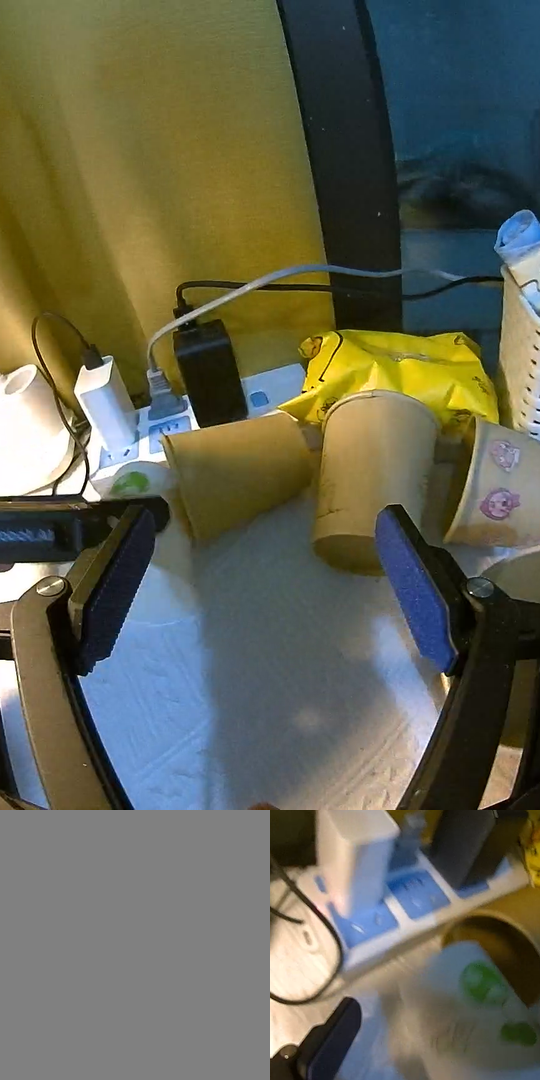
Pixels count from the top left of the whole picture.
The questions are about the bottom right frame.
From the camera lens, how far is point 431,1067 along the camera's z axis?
97 millimetres

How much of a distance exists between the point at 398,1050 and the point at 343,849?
10.9 cm

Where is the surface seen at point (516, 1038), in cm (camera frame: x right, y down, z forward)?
(4.3, 3.8, 8.5)

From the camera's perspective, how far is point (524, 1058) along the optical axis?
0.08 meters

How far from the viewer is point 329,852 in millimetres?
106

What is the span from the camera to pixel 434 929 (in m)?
0.15

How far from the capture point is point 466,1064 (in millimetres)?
85

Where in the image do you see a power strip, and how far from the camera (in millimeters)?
(411,901), 148 millimeters

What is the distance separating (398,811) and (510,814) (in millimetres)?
79

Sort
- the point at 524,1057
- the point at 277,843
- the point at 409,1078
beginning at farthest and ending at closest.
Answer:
the point at 277,843, the point at 409,1078, the point at 524,1057

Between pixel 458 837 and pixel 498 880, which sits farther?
pixel 498 880

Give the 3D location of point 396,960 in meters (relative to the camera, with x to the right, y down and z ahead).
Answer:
(-0.006, 0.010, 0.157)

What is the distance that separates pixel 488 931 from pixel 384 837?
0.11m

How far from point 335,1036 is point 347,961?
47 millimetres

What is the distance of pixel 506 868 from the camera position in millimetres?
183

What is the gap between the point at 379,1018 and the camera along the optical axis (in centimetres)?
14.0

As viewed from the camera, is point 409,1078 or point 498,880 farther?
point 498,880

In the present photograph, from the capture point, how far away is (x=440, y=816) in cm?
13.4
